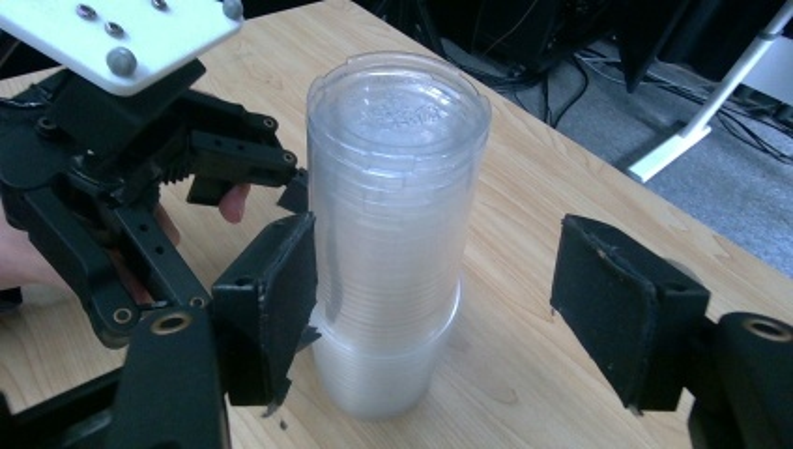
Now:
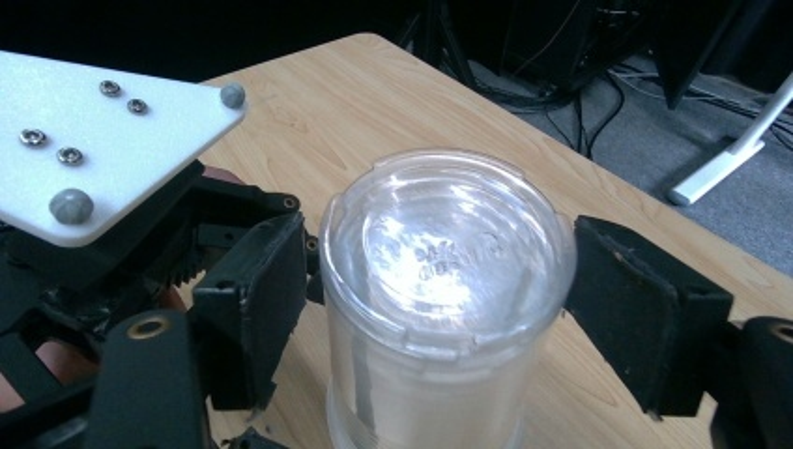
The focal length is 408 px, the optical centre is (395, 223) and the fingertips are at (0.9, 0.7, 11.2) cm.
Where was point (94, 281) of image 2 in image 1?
[117, 146]
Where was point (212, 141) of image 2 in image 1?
[216, 41]
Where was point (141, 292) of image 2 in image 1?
[147, 174]
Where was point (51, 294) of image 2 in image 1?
[77, 160]
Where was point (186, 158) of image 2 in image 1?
[197, 48]
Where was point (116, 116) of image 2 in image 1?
[144, 8]
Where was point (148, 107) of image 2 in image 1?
[167, 6]
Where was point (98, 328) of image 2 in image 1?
[114, 193]
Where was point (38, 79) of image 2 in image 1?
out of view
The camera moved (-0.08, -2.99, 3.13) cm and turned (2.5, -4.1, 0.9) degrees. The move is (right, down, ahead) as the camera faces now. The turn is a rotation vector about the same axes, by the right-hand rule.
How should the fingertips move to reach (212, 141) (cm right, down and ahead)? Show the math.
Same point in image 1: (216, 41)
Lens distortion: small
Without the rotation = (216, 41) rotated by (-2.5, 4.1, -0.9) degrees = (250, 69)
Parallax in y = 69 − 141 = -72 px
Pixels from centre = 69 − 223 = -154 px
Depth = (focal length × move down − pixels from centre × move ahead) ÷ parallax = (408 × (-2.99) − (-154) × 3.13) ÷ (-72) = (-1219.92 − (-482.02)) ÷ (-72) = -737.9 ÷ (-72) = 10.2 cm
Right of the camera = (x − centre x) × depth ÷ focal length = (212 − 395) × 10.2 ÷ 408 = -4.6 cm
Down from the camera = (y − centre y) × depth ÷ focal length = (141 − 223) × 10.2 ÷ 408 = -2.0 cm
From the fingertips = (right, down, depth) − fingertips = (-4.6, -2.0, 10.2) − (0.9, 0.7, 11.2) = (-5.5, -2.7, -1.0) cm
Between the fingers? no
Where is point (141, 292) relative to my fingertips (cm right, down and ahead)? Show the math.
Same point in image 1: (147, 174)
Lens distortion: small
Without the rotation = (147, 174) rotated by (-2.5, 4.1, -0.9) degrees = (186, 197)
Parallax in y = 197 − 292 = -95 px
Pixels from centre = 197 − 223 = -26 px
Depth = (focal length × move down − pixels from centre × move ahead) ÷ parallax = (408 × (-2.99) − (-26) × 3.13) ÷ (-95) = (-1219.92 − (-81.38)) ÷ (-95) = -1138.54 ÷ (-95) = 12.0 cm
Right of the camera = (x − centre x) × depth ÷ focal length = (141 − 395) × 12.0 ÷ 408 = -7.5 cm
Down from the camera = (y − centre y) × depth ÷ focal length = (292 − 223) × 12.0 ÷ 408 = 2.0 cm
From the fingertips = (right, down, depth) − fingertips = (-7.5, 2.0, 12.0) − (0.9, 0.7, 11.2) = (-8.4, 1.3, 0.8) cm
Between the fingers? no
